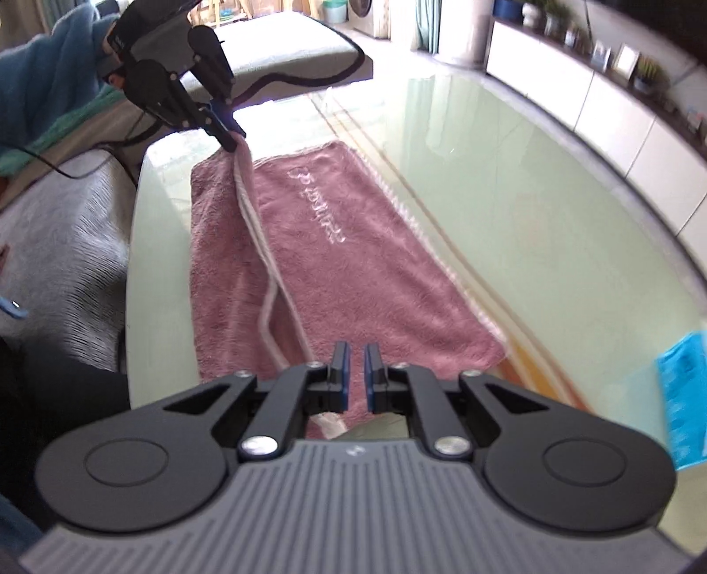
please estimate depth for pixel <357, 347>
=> The camera is 25.8 centimeters from pixel <357, 347>.
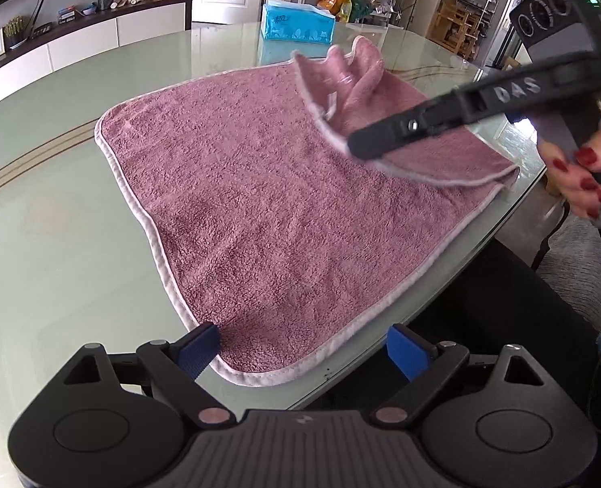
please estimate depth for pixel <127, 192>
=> The camera is 19.3 centimeters from pixel <127, 192>.
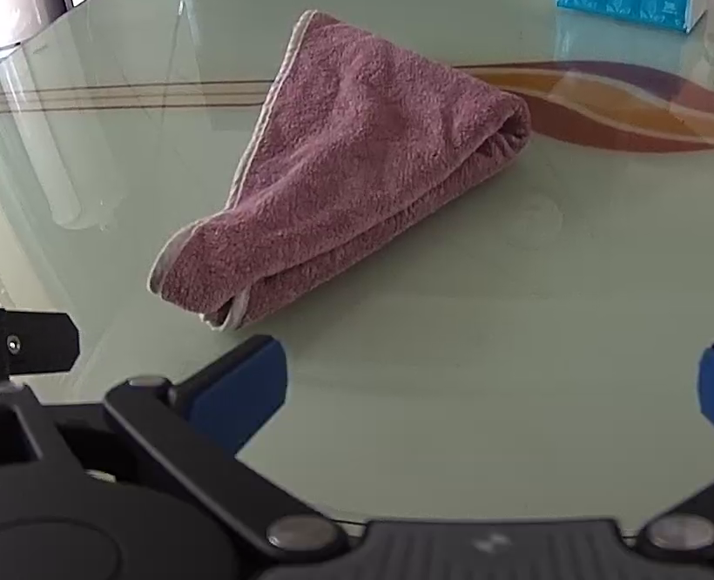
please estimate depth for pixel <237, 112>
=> The camera is 47.5 centimeters from pixel <237, 112>.
